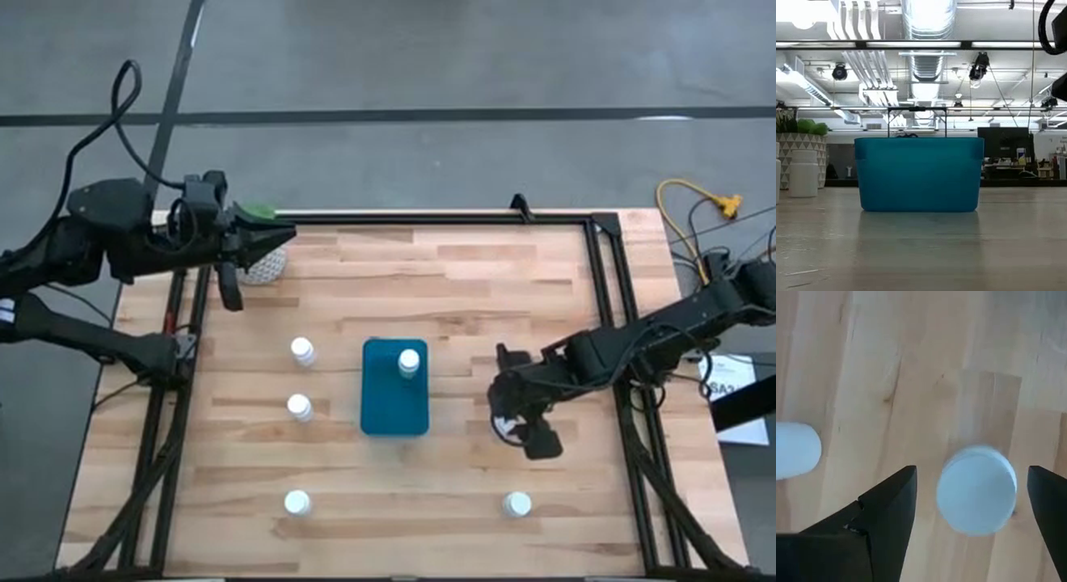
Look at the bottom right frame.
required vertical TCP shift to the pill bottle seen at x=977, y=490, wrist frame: down: 0.8 centimeters
